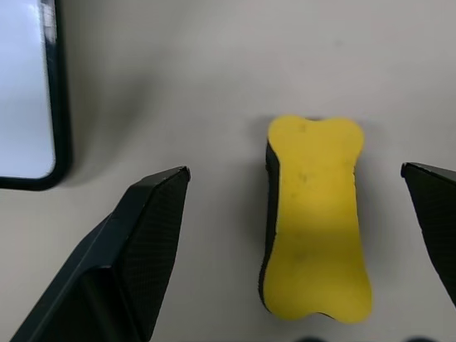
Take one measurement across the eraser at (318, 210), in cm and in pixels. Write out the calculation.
Actual span ≈ 6.6 cm
Edges: (315, 313), (322, 119)
Apparent span = sqrt((322 - 315)^2 + (313 - 119)^2) = 194 px
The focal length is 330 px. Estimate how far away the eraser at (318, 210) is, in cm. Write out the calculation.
Depth = focal length * actual span / apparent span = 330 * 6.6 / 194 = 11.2 cm
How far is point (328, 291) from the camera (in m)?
0.102
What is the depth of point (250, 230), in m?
0.123
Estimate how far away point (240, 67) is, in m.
0.136
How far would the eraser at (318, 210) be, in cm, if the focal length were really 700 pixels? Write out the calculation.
Depth = focal length * actual span / apparent span = 700 * 6.6 / 194 = 23.8 cm
